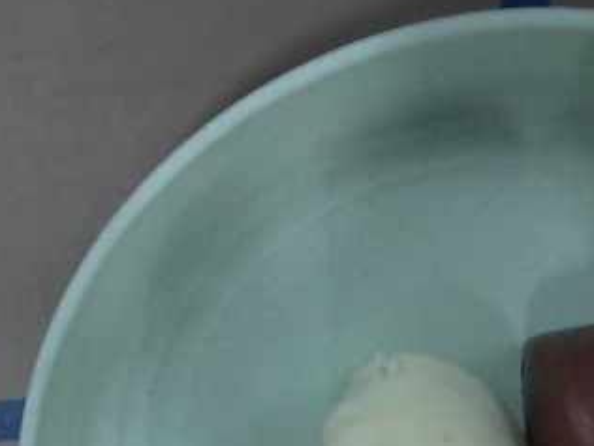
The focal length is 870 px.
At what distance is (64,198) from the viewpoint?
0.601 feet

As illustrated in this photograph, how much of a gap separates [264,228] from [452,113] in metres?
0.044

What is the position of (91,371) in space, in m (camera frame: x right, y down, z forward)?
(-0.042, 0.030, 0.174)

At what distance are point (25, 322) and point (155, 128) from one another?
0.052 m

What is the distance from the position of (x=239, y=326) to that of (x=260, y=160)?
0.039m

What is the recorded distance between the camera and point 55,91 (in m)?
0.178

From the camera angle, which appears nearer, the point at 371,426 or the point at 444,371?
the point at 371,426

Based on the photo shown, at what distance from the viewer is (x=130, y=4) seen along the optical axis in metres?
0.175

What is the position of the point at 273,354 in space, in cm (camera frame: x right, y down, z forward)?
(-0.5, 2.9, 19.0)

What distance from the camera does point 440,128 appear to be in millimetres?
176

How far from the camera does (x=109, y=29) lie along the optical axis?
17.6 cm

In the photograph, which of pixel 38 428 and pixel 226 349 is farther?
pixel 226 349

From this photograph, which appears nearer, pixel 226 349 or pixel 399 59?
pixel 399 59

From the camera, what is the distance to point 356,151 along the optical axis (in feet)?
0.577

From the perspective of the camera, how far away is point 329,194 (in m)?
0.180

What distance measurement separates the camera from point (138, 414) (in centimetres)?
18.7

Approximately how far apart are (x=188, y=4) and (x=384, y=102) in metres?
0.044

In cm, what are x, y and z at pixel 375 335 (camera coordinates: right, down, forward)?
(1.7, 2.5, 19.0)

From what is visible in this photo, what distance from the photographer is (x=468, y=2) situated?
0.178 m

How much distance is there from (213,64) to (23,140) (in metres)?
0.042

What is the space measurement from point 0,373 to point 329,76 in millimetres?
100
